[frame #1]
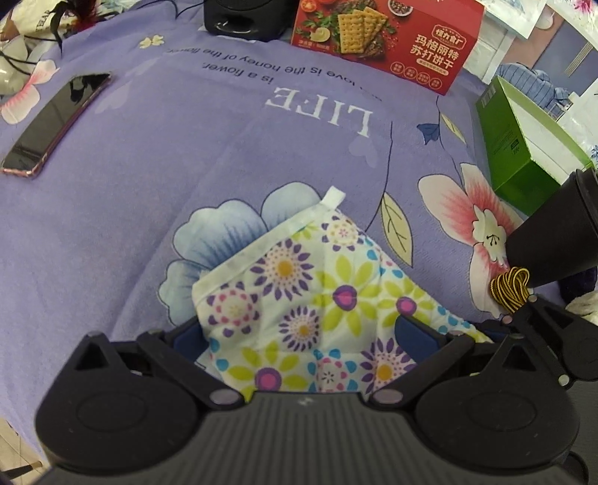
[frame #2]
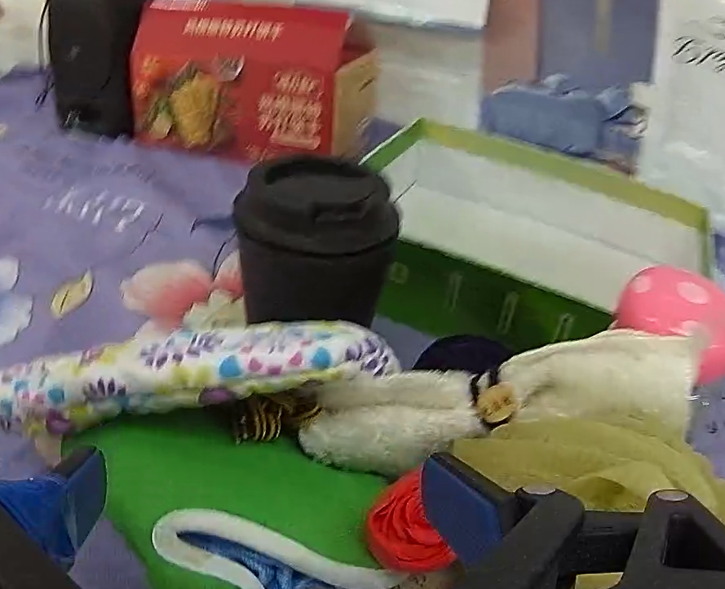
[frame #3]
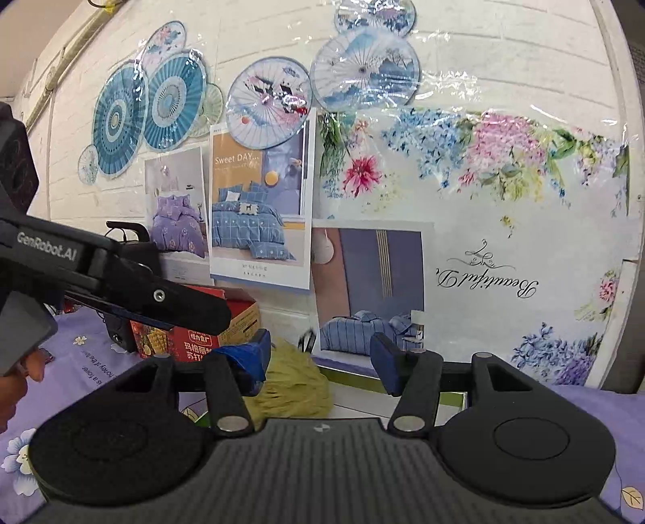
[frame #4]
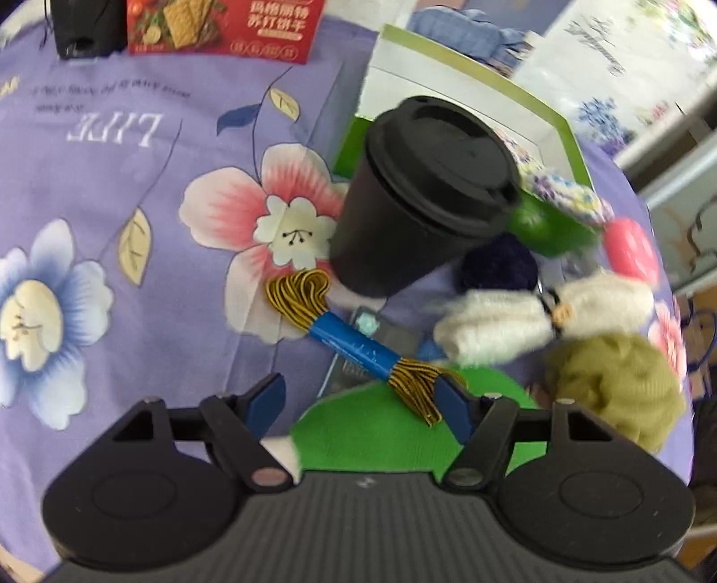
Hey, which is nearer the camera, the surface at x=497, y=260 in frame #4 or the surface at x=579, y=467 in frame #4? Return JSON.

{"estimate": "surface at x=579, y=467 in frame #4"}

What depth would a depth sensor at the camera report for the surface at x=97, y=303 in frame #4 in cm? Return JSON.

{"estimate_cm": 15.9}

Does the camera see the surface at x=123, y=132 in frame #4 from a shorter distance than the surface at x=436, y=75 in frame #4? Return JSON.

{"estimate": true}

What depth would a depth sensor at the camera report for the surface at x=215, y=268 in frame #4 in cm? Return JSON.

{"estimate_cm": 19.8}

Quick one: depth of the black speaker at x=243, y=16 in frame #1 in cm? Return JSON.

{"estimate_cm": 26.8}

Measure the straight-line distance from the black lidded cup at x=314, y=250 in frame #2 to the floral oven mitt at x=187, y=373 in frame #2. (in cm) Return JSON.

{"estimate_cm": 9.9}

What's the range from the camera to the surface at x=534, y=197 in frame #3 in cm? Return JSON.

{"estimate_cm": 30.7}

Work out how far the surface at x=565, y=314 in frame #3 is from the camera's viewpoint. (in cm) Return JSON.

{"estimate_cm": 31.9}

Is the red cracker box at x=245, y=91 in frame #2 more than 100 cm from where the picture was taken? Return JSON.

{"estimate": false}

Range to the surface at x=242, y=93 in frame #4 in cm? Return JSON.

{"estimate_cm": 26.0}

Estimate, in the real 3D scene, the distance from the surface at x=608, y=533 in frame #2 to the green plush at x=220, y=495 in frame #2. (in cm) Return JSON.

{"estimate_cm": 14.9}

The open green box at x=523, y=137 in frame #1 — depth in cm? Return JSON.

{"estimate_cm": 21.7}

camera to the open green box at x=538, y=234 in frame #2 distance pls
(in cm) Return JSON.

{"estimate_cm": 52.8}

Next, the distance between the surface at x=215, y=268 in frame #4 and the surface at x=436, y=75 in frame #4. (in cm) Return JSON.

{"estimate_cm": 35.1}

